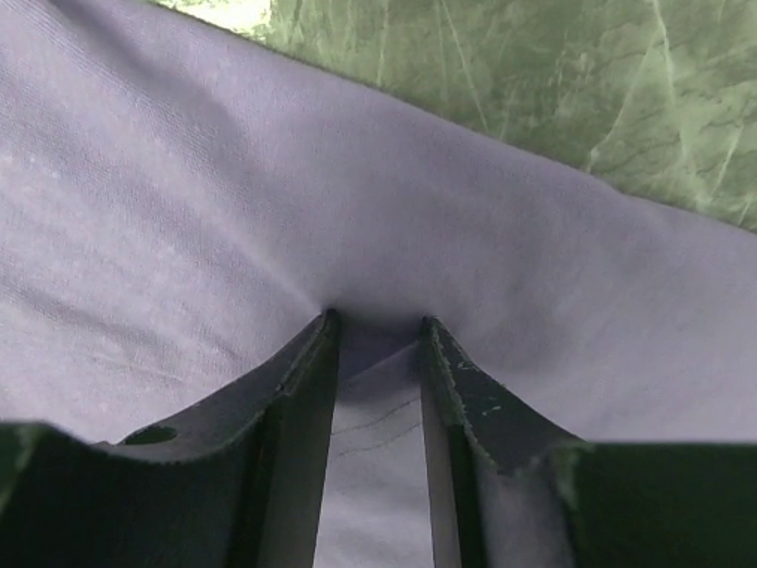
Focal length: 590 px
<question>Is the lavender cloth at pixel (156, 192) right of the gripper or left of it?
1) right
2) left</question>
<answer>2</answer>
<question>How far does the TCP still need to travel forward to reach the level of the lavender cloth at pixel (156, 192)? Answer in cm.</question>
<answer>1.5 cm.</answer>
